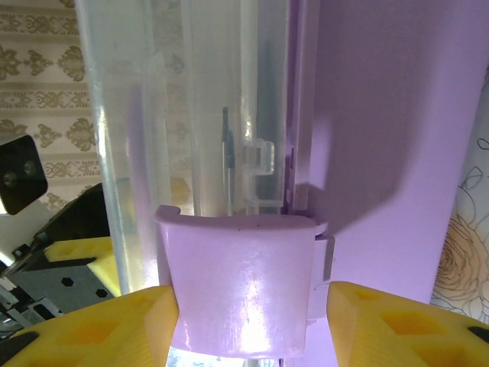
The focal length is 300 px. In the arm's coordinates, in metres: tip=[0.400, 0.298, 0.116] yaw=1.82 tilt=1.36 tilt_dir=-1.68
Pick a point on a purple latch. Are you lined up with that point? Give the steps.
Purple latch: pixel (241, 267)
Spot straight below the gripper: (250, 297)
Offset right in the picture ≈ 0.005 m, ignoring height (the point only appears left of the landing spot because of the viewpoint)
Offset up in the picture ≈ 0.012 m
Picture right, in the arm's axes = (cos(yaw), sin(yaw)) = (cos(1.82), sin(1.82)) = (-0.247, 0.969)
Picture up, in the arm's axes = (-sin(yaw), cos(yaw)) = (-0.969, -0.247)
Move = offset right * picture right + offset up * picture up = 0.005 * (-0.247, 0.969) + 0.012 * (-0.969, -0.247) = (-0.013, 0.002) m
Target = tip + move = (0.400, 0.298) + (-0.013, 0.002) = (0.387, 0.300) m
Length of the move = sqrt((-0.013)^2 + 0.002^2) = 0.013 m
Lined up (within 0.02 m)? 0.013 < 0.02, so yes
